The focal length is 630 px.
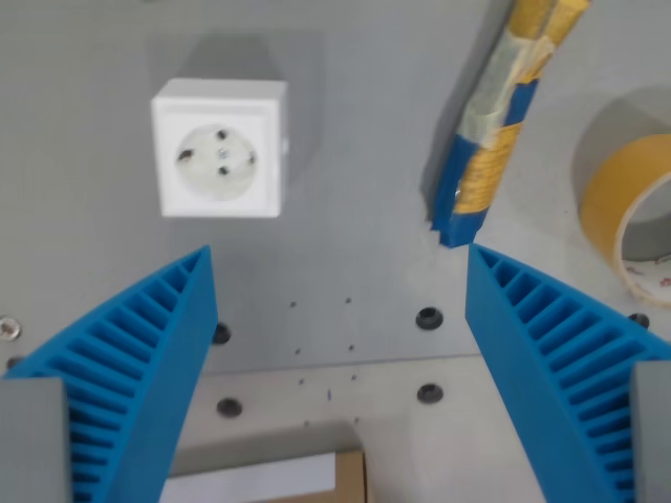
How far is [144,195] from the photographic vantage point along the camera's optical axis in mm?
379

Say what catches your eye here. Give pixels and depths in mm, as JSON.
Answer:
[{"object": "white label", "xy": [273, 477], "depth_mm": 452}, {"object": "white wall socket", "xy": [221, 161], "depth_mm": 336}, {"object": "blue bag", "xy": [485, 137], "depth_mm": 328}]

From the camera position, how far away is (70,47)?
34.3cm

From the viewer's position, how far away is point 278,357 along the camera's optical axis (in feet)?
1.405

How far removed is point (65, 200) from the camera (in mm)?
380

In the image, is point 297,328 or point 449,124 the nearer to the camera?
point 449,124

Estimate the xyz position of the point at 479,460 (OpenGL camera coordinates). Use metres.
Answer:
(0.105, -0.143, -0.469)

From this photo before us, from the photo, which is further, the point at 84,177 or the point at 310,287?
the point at 310,287

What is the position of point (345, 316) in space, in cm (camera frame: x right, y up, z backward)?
(0.6, -3.4, -41.6)

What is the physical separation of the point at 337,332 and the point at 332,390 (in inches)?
1.84

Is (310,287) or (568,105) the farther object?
(310,287)

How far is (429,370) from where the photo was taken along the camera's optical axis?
17.10 inches

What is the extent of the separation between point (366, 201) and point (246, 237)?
7.7cm

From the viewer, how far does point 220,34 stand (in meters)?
0.341

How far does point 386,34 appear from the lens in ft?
1.120

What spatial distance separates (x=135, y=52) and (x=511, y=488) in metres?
0.393

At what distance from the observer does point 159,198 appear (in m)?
0.380

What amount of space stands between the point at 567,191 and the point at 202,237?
221mm
